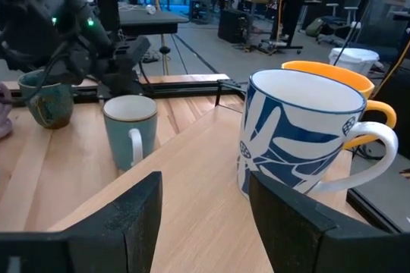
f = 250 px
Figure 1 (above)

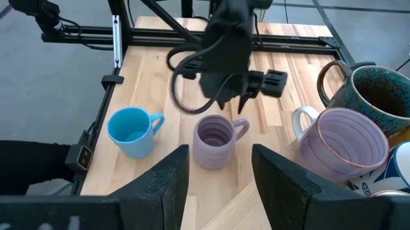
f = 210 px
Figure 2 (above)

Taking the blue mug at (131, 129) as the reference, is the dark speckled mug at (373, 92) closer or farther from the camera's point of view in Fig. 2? closer
